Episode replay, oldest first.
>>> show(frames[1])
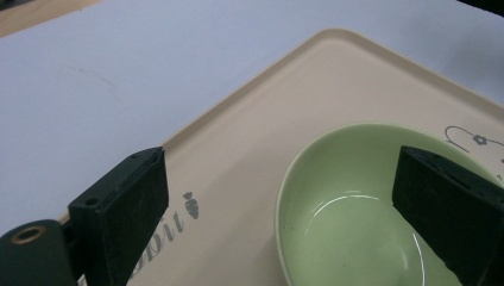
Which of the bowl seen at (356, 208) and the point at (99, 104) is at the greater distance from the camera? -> the point at (99, 104)
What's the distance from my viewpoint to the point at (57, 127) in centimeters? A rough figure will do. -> 21 cm
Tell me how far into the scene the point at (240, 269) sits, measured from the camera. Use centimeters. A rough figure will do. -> 16 cm
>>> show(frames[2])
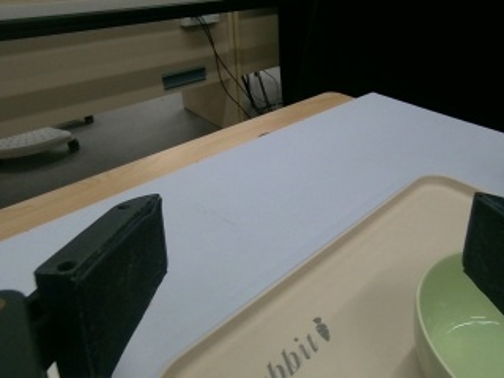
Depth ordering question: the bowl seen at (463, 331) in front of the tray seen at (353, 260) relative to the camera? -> yes
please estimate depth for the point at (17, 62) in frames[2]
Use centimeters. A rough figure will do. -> 109 cm
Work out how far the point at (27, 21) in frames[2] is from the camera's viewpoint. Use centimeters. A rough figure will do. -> 83 cm
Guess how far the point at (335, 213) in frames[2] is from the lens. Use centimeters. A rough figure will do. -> 36 cm
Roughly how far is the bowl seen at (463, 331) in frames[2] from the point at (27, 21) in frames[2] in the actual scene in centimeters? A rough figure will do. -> 103 cm
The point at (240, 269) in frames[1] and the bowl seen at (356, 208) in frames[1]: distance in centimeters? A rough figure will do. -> 9 cm
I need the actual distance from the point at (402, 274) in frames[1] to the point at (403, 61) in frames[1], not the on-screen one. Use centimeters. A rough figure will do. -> 21 cm
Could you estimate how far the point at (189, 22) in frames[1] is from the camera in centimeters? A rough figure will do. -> 30 cm
